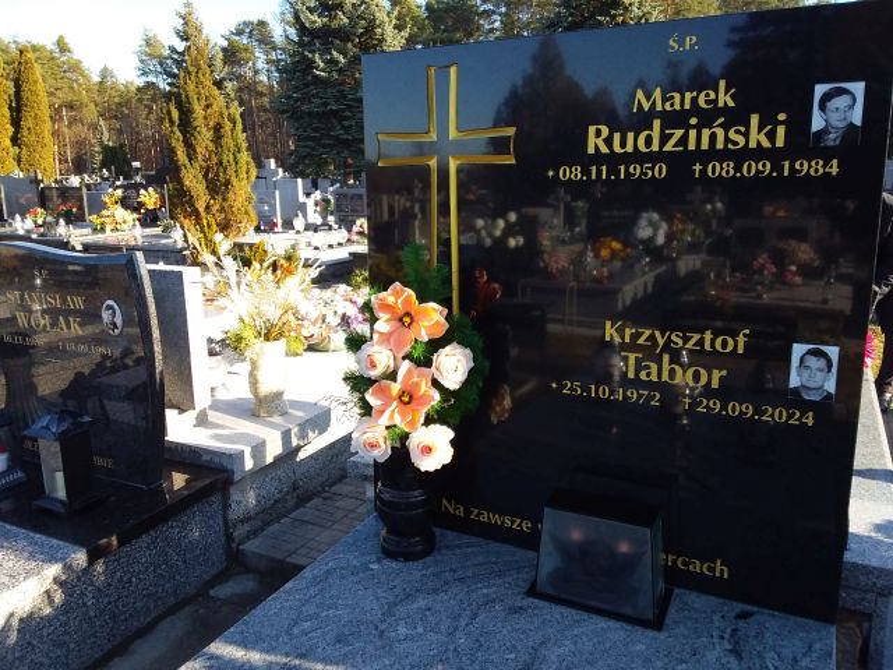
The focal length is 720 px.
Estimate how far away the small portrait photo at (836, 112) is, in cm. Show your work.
Endpoints: (836, 84), (836, 147)
Physical size ≈ 12.2 cm
Apparent size = 147 - 84 = 63 px
Depth = focal length * physical size / apparent size = 720 * 12.2 / 63 = 139.4 cm
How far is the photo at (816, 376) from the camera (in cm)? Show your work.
Endpoints: (813, 345), (813, 401)
Physical size ≈ 11.7 cm
Apparent size = 401 - 345 = 56 px
Depth = focal length * physical size / apparent size = 720 * 11.7 / 56 = 150.4 cm
